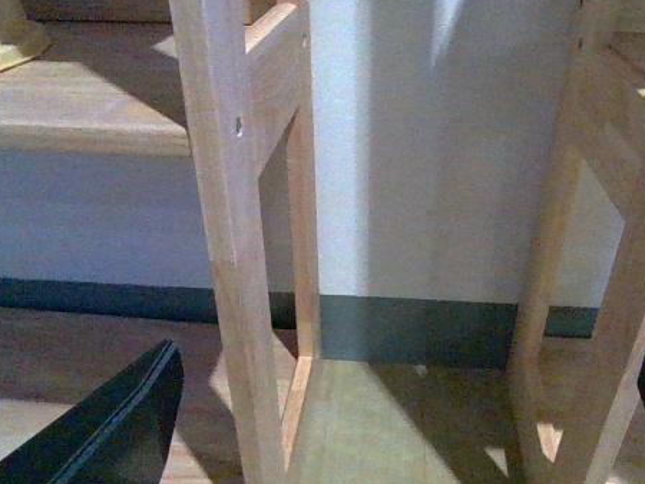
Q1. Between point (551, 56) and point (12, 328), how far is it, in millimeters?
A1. 749 millimeters

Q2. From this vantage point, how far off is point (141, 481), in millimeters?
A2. 87 millimeters

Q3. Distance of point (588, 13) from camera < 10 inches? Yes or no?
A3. no

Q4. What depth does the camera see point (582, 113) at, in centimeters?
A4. 49.1 centimeters

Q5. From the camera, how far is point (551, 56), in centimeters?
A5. 54.1 centimeters

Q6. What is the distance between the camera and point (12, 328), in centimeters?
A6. 79.2 centimeters

